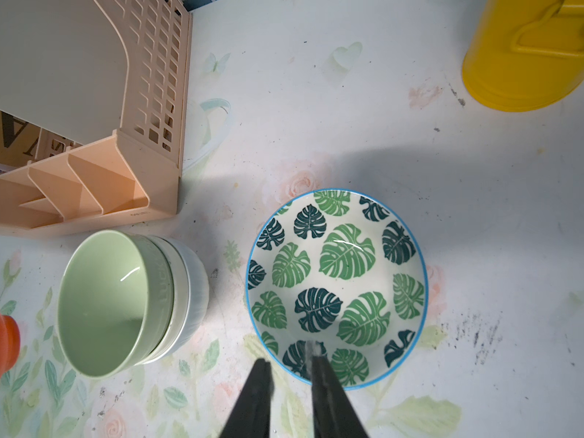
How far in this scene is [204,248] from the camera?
0.310 meters

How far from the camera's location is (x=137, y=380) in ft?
0.987

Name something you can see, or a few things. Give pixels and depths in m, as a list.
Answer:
- yellow pencil cup (522, 56): 0.188 m
- green-leaf bowl (337, 284): 0.213 m

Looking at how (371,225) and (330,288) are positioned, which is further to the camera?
(330,288)

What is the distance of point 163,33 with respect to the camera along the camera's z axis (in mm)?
350

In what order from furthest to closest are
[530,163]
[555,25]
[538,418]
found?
1. [530,163]
2. [538,418]
3. [555,25]

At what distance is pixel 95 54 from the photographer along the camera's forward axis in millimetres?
286

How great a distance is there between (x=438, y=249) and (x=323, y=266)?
10.7cm

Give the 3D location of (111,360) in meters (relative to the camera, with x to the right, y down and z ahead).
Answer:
(-0.164, 0.120, 0.213)

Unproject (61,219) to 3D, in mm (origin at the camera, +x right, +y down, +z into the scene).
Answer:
(-389, 2, 401)

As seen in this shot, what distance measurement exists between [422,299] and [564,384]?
0.141 meters

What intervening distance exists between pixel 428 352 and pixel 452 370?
0.066 feet

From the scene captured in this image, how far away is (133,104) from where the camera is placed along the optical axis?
28.7 centimetres

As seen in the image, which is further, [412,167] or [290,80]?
[290,80]

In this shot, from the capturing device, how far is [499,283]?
20.9 centimetres

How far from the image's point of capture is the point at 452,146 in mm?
244

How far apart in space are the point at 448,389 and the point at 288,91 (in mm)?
335

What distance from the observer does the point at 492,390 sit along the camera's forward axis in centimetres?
19.4
